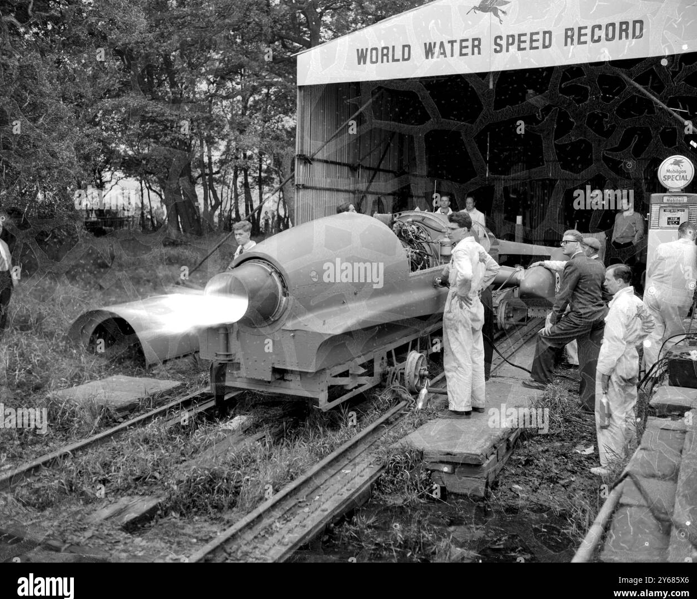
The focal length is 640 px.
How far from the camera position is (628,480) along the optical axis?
4.09m

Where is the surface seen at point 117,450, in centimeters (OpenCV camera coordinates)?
(-200, 131, 558)

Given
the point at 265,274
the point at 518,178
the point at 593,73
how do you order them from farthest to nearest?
the point at 518,178 → the point at 593,73 → the point at 265,274

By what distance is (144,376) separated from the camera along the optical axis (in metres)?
7.87

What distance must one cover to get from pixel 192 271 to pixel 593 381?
321 inches

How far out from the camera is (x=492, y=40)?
34.0 feet

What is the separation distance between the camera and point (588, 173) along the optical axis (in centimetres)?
1709

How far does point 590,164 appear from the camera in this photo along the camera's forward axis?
56.5 feet

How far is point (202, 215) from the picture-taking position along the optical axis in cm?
2097

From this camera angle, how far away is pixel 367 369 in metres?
6.89

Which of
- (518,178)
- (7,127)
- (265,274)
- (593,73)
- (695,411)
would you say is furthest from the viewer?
(518,178)

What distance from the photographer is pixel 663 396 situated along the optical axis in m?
5.16

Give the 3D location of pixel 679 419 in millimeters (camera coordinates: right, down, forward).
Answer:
(2520, 909, 4868)

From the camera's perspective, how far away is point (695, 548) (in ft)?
10.4

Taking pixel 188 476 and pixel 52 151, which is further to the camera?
pixel 52 151

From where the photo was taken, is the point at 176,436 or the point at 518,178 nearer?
the point at 176,436

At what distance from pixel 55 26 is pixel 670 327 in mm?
11920

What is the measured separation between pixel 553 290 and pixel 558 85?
10.0 meters

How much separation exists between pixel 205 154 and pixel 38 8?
26.6 feet

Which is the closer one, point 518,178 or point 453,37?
point 453,37

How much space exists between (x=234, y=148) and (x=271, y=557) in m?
12.0

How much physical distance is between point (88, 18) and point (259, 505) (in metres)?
11.4

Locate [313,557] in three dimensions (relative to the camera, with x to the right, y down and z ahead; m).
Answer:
(-0.23, 1.65, 4.12)
